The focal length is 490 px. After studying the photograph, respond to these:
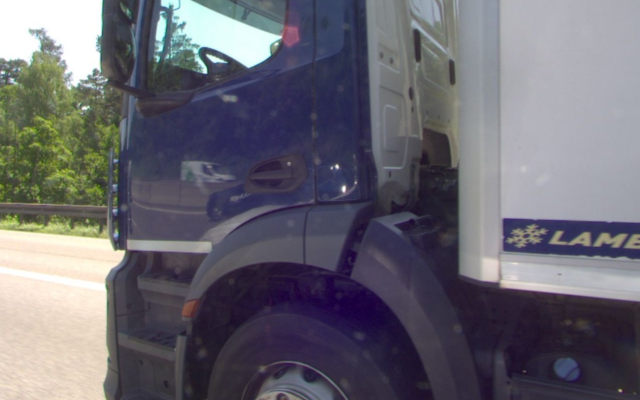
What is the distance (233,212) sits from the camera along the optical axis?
2.13 m

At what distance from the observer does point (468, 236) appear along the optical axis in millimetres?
2351

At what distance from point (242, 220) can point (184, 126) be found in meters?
0.53

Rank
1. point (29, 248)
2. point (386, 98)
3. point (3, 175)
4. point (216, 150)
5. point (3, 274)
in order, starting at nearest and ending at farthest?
1. point (386, 98)
2. point (216, 150)
3. point (3, 274)
4. point (29, 248)
5. point (3, 175)

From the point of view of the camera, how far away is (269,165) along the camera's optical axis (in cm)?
203

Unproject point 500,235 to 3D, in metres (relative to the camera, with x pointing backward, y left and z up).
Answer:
(-2.32, -0.81, -0.15)

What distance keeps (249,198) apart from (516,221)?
1.20 metres

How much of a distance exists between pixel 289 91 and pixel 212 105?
389mm

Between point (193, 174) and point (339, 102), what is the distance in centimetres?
79

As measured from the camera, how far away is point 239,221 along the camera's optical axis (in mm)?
2102

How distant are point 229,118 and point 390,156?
73 cm

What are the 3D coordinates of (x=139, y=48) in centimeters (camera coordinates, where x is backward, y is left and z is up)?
(-188, 72, 58)

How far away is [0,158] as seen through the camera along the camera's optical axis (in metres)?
41.4

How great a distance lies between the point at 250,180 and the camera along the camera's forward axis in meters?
2.09

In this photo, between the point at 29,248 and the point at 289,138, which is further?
the point at 29,248

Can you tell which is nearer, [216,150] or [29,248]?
[216,150]

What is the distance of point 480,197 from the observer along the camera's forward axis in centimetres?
243

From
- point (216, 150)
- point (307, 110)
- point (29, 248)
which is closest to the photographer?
point (307, 110)

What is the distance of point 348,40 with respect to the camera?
1.86m

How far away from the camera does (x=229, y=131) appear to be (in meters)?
2.10

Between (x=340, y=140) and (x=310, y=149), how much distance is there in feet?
0.41

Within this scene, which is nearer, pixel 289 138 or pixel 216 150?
pixel 289 138

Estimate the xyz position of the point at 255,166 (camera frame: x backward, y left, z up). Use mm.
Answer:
(-2057, 274, 136)
